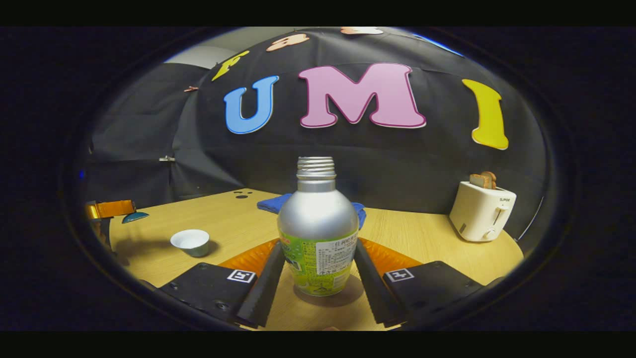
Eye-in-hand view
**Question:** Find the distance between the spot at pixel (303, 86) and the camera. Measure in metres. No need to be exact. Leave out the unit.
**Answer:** 0.44

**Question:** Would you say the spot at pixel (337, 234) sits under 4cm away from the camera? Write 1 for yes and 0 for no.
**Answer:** 0

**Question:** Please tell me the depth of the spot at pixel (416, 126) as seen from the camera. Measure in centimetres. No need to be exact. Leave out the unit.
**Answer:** 36

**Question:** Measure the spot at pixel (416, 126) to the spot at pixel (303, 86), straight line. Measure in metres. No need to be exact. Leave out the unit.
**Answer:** 0.39

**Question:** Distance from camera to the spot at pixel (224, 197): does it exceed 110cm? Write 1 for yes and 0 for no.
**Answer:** 0

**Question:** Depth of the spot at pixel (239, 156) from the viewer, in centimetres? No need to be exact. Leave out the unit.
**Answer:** 53

